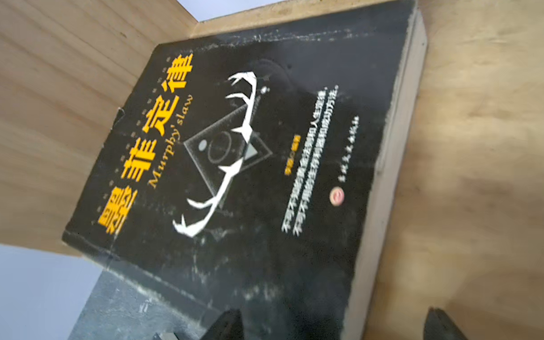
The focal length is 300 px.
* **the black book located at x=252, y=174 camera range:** 14.7 centimeters
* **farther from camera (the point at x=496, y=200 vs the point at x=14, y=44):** The point at x=14, y=44
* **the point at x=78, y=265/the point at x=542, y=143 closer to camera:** The point at x=542, y=143
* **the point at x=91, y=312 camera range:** 59.3 centimeters
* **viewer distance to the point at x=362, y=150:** 11.2 centimeters
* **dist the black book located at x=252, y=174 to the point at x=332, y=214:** 4.9 centimeters
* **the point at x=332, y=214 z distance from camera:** 11.2 centimeters
